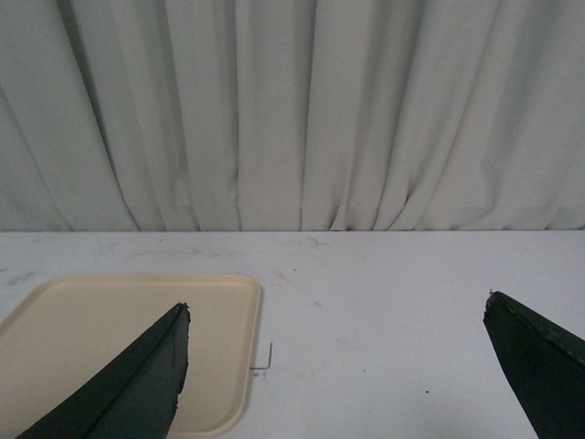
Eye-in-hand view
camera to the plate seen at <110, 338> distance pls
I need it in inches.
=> 16.8 inches
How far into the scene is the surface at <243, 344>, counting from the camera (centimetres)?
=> 41.6 centimetres
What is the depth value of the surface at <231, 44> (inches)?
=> 17.6 inches
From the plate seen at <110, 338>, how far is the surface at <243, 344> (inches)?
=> 6.3 inches
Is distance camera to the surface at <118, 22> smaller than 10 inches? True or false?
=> False
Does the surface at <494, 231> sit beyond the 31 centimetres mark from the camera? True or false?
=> True
